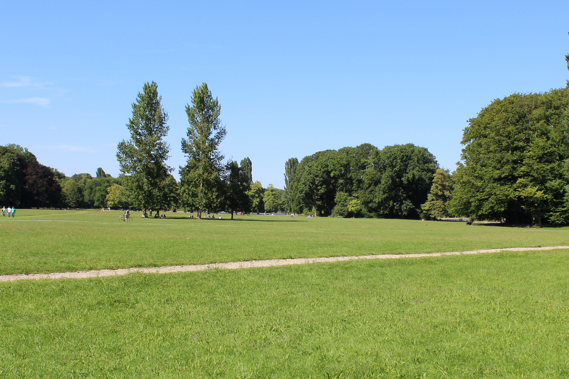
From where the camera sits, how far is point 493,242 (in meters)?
26.2

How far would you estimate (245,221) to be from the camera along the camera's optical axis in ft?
214

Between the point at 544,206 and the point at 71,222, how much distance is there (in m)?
54.8

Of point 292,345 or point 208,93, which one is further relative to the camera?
point 208,93

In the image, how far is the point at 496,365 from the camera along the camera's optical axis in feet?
19.2

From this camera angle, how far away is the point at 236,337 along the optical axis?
7.21m

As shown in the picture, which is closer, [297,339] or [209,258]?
[297,339]

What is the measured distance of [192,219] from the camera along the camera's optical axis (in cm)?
7249

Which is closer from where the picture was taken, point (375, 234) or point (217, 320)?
point (217, 320)

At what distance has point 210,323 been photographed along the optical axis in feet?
26.4

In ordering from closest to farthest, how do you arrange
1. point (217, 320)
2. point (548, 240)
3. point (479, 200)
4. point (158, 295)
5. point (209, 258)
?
1. point (217, 320)
2. point (158, 295)
3. point (209, 258)
4. point (548, 240)
5. point (479, 200)

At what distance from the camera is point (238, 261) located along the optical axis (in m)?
16.1

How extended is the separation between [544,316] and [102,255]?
14246 millimetres

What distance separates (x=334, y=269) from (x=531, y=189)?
161 feet

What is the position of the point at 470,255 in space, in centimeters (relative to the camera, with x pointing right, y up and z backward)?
(751, -268, -1797)

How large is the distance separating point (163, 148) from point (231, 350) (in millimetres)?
70128

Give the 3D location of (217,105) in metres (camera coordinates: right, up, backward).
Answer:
(-10.29, 12.94, -72.79)

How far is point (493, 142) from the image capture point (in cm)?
6003

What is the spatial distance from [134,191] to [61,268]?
5997cm

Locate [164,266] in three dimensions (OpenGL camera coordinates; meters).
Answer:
(-3.71, -2.44, -14.51)

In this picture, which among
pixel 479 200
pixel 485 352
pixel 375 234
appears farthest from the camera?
pixel 479 200

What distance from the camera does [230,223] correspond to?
55833 mm

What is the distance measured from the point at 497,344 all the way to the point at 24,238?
23747 mm
